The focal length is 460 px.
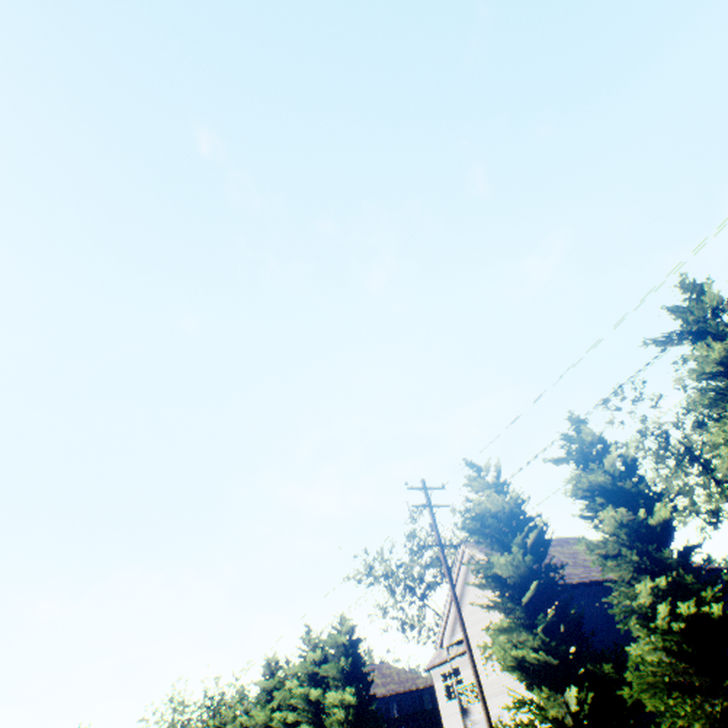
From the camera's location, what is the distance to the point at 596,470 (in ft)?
46.8

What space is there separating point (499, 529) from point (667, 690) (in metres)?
7.44

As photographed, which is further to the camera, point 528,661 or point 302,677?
point 302,677

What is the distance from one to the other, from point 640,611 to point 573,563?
1472cm

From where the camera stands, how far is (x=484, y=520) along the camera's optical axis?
1849cm

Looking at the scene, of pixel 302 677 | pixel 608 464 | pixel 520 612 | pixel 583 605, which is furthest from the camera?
pixel 302 677

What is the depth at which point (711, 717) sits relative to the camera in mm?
9941

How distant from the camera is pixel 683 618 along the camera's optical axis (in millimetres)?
10951

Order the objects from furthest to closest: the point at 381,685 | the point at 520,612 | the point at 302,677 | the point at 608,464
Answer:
1. the point at 381,685
2. the point at 302,677
3. the point at 520,612
4. the point at 608,464

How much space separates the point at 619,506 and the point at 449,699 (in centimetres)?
3076

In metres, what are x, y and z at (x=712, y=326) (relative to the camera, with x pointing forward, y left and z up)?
(11.58, -9.24, 0.94)

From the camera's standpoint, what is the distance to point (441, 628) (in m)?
28.0

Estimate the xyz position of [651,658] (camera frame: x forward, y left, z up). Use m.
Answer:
(12.37, -8.29, -8.51)

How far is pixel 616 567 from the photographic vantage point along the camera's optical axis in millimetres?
12752

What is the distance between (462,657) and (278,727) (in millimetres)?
17789

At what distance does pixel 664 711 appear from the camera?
37.4 feet

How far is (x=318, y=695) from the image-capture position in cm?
3158

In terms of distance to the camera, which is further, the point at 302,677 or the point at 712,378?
the point at 302,677

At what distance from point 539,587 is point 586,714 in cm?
390

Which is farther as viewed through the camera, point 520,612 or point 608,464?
point 520,612

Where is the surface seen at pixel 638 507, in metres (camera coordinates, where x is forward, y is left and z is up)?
(13.42, -8.45, -4.47)

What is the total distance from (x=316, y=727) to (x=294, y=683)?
5990 millimetres

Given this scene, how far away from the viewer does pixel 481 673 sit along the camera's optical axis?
81.4 ft
